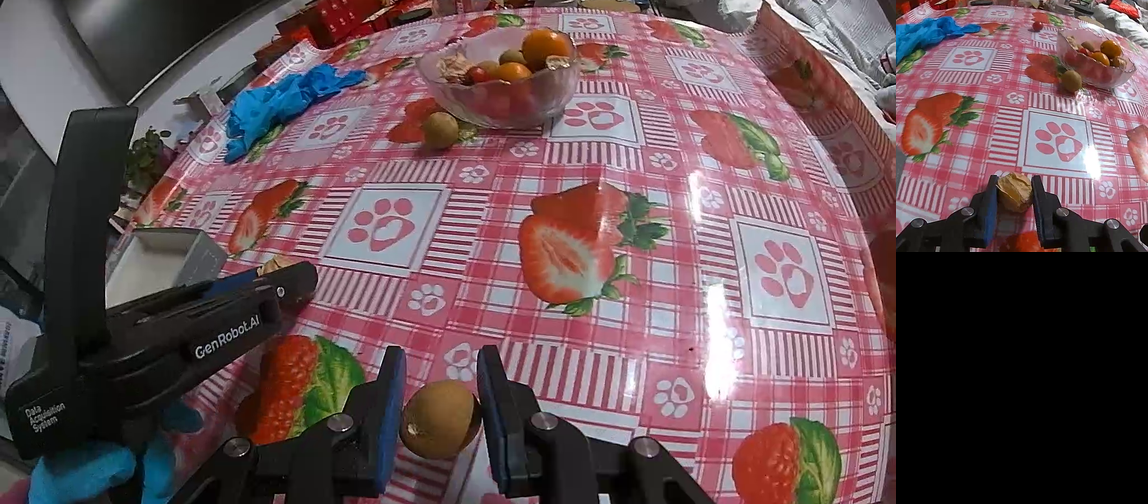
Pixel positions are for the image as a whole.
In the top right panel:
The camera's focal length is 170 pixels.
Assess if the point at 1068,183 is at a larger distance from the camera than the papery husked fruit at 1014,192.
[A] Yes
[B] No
[A] Yes
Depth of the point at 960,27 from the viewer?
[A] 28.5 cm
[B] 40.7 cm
[A] 28.5 cm
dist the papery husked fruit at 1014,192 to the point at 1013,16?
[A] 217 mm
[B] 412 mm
[B] 412 mm
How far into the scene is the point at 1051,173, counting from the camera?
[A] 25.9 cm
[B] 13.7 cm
[B] 13.7 cm
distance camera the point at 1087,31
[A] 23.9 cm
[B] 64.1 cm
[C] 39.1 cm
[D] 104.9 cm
[A] 23.9 cm
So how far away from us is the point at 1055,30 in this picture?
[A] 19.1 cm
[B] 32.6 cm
[B] 32.6 cm
